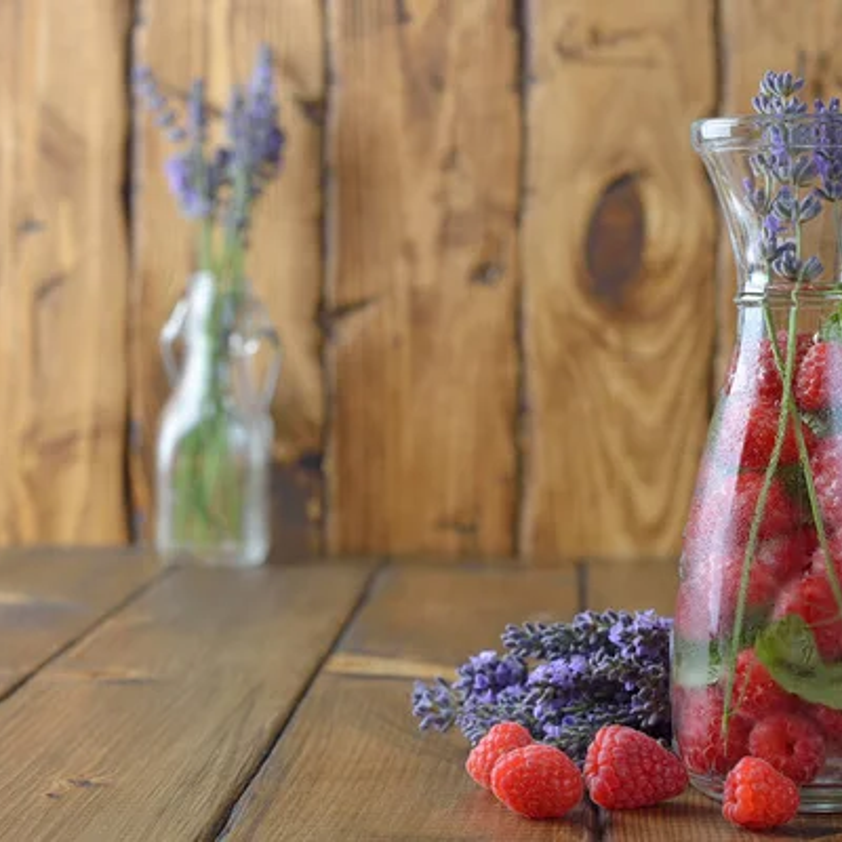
* **the bunch of dried lavender @ x=560, y=680 depth value (inches):** 27
* **the red raspberry @ x=537, y=782 camera depth (inches):** 26
* **the lavender bouquet in bottle depth value (inches):** 43
* **the spot at pixel x=78, y=74 z-depth (inches):** 45
* **camera depth of the spot at pixel x=192, y=485 (inches):** 43
